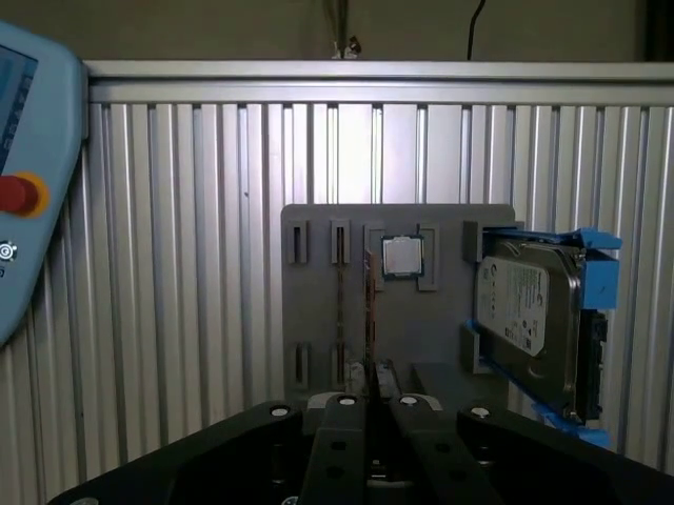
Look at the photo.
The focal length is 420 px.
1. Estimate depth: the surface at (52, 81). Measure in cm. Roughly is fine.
33 cm.
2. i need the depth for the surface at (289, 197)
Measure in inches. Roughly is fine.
14 in.
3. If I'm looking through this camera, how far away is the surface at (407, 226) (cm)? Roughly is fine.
36 cm.
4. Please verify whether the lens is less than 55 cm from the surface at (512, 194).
Yes.
